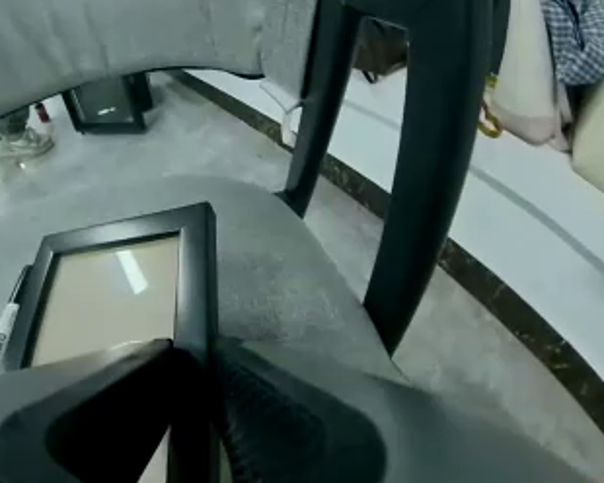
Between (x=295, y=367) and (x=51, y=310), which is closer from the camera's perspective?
(x=295, y=367)

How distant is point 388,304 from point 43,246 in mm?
208

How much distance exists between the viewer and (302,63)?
0.198 m

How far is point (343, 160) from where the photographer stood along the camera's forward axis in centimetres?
85.8

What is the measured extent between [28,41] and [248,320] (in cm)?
36.7

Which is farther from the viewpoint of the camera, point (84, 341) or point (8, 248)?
point (8, 248)

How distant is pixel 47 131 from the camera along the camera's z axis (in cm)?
105.5

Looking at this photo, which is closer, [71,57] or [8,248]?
[8,248]

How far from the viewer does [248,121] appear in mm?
1130

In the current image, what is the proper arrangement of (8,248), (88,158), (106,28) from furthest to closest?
1. (88,158)
2. (106,28)
3. (8,248)

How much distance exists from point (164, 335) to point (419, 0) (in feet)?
0.583

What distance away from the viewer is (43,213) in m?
0.229

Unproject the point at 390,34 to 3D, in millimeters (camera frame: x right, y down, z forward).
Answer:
(216, -423, 558)

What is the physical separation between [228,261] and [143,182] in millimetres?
150

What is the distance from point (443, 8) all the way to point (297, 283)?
176 millimetres

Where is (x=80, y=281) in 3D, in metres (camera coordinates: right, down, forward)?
(-0.108, 0.025, 0.121)

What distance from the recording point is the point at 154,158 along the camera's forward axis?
969mm

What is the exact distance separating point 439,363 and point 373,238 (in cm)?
35.1

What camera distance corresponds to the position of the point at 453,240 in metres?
0.719

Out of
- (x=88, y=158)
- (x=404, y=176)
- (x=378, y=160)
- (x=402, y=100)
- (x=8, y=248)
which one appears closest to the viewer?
(x=404, y=176)

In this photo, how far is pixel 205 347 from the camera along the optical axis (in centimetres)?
11.3

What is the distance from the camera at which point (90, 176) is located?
0.872 meters

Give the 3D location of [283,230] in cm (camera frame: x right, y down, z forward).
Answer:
(-1.5, -0.8, 24.6)
